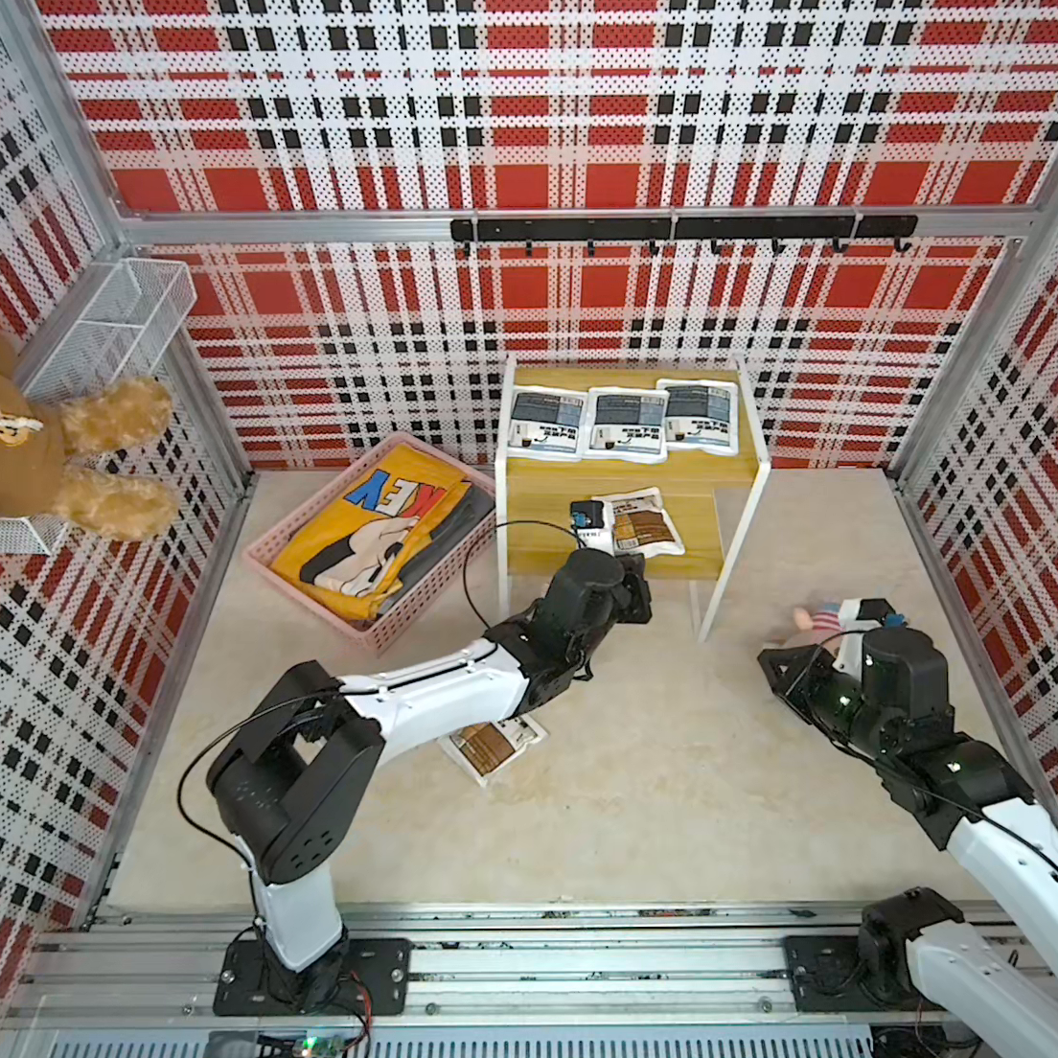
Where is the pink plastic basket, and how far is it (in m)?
(260, 561), 1.034 m
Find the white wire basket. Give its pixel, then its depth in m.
(121, 324), 0.789 m
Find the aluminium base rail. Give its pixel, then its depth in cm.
(723, 995), 74.3 cm
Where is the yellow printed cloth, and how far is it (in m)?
(350, 557), 1.032 m
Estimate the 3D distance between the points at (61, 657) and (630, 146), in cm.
91.3
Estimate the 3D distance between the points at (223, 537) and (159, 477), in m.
0.19
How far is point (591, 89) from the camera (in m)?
0.81
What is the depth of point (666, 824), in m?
0.86
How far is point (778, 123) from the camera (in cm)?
84.0
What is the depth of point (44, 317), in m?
0.80
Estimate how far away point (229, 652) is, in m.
1.02
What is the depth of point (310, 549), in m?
1.05
